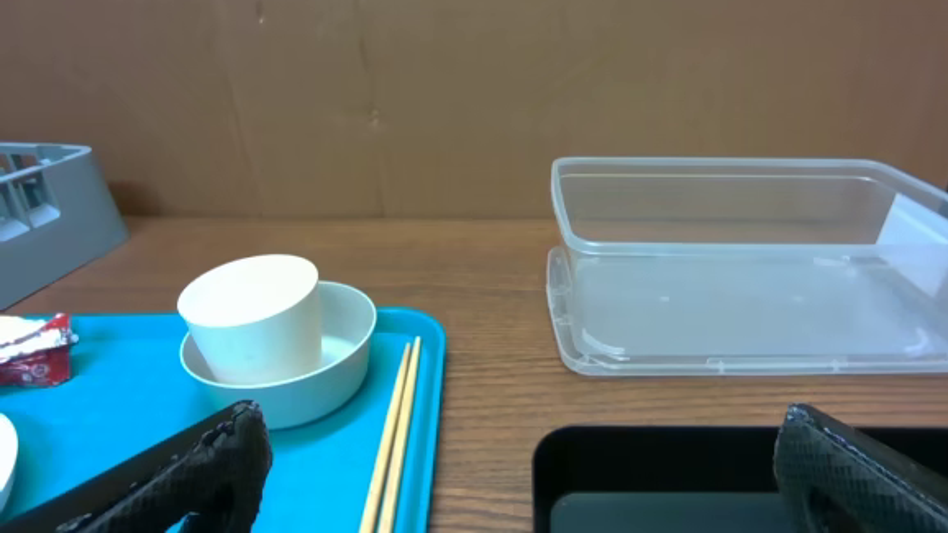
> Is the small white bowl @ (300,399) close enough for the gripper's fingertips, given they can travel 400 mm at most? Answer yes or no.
Yes.
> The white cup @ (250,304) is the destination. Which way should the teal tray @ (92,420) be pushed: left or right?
Right.
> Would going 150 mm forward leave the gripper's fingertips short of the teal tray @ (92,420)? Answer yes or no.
Yes.
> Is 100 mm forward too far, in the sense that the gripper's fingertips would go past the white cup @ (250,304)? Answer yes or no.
No.
